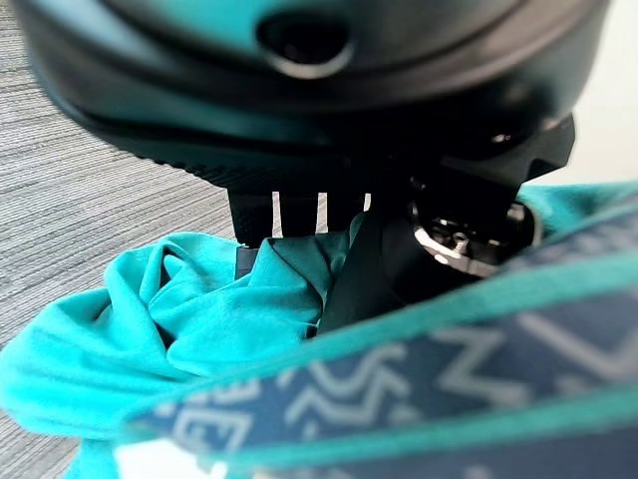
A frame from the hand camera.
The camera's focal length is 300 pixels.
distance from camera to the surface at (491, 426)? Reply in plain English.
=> From the viewpoint of this photo, the surface at (491, 426) is 4.4cm away.
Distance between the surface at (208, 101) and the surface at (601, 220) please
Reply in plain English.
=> The vector from the surface at (208, 101) to the surface at (601, 220) has a length of 7.6cm.
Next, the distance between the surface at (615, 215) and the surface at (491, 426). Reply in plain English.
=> As the crow flies, the surface at (615, 215) to the surface at (491, 426) is 5.0cm.
